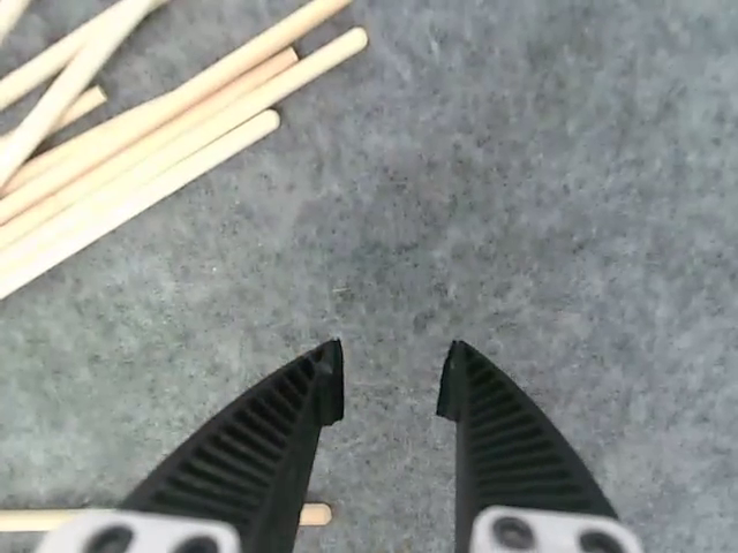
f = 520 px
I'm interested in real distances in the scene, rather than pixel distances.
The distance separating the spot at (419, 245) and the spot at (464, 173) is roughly 1 in.
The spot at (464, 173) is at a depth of 6 in.
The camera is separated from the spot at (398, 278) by 6 in.
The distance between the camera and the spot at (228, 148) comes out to 6 in.
